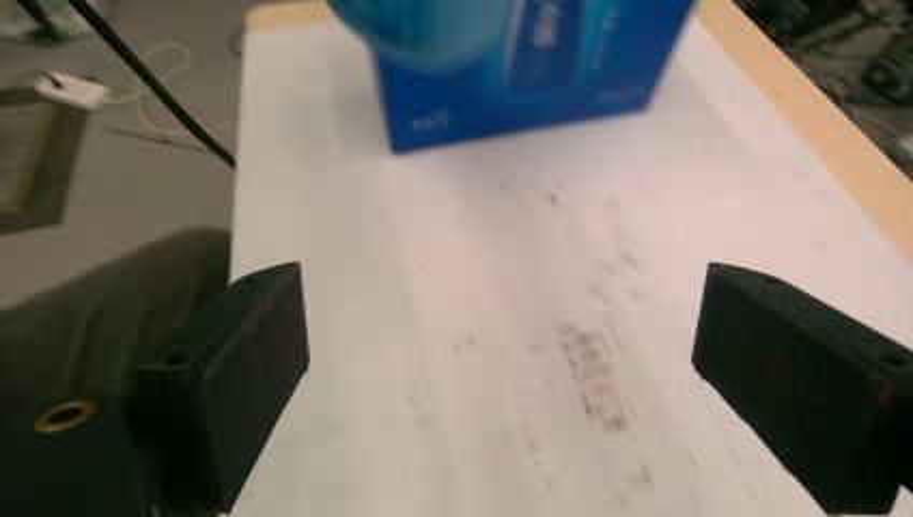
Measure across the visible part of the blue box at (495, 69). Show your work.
Actual size ≈ 24.0 cm
Edges: (379, 90), (674, 38)
Size in the image = √((674 − 379)² + (90 − 38)²) = 300 px
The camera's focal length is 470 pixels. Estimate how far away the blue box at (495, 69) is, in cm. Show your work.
Distance from the camera = focal length × actual size / size in the image = 470 × 24.0 / 300 = 37.6 cm
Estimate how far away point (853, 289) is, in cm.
34.1
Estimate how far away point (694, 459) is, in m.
0.278
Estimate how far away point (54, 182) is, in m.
1.283
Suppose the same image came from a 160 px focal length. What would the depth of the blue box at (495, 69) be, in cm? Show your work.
Distance from the camera = focal length × actual size / size in the image = 160 × 24.0 / 300 = 12.8 cm
